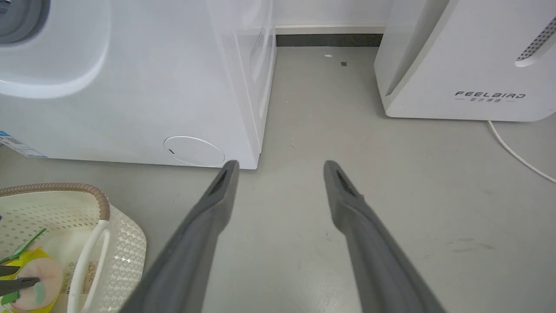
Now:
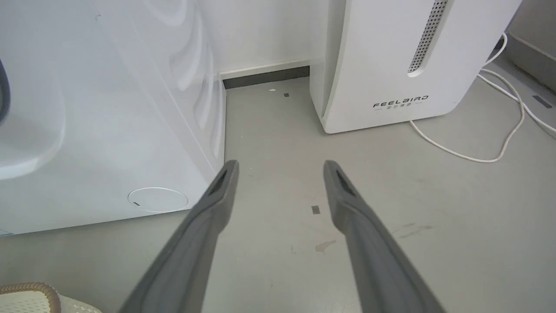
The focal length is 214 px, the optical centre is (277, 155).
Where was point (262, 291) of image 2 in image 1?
[287, 271]
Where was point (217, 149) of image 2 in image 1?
[262, 110]
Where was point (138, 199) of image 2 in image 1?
[174, 147]
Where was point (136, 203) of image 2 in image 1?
[171, 151]
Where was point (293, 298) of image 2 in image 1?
[320, 287]
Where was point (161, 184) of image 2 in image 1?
[201, 136]
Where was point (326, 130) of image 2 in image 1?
[388, 112]
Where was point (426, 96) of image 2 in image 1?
[523, 95]
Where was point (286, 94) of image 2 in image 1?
[343, 63]
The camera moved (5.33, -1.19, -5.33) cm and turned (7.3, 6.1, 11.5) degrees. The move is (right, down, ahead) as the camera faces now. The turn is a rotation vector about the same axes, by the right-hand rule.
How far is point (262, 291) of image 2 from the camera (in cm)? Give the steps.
Match in image 1: (287, 271)
Lens distortion: small
Without the rotation = (287, 271) rotated by (-7.3, -6.1, -11.5) degrees = (292, 306)
Parallax in x = 292 - 262 = 30 px
Pixels from centre = 292 - 277 = 15 px
Depth = (focal length * move right - pixels from centre * move ahead) / parallax = (214 * 5.33 - 15 * (-5.33)) / 30 = (1140.62 - (-79.95)) / 30 = 1220.57 / 30 = 40.7 cm
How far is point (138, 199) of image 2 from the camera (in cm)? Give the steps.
Match in image 1: (174, 147)
Lens distortion: small
Without the rotation = (174, 147) rotated by (-7.3, -6.1, -11.5) degrees = (147, 199)
Parallax in x = 147 - 138 = 9 px, too small to triangulate
Estimated depth ~ 43.5 cm
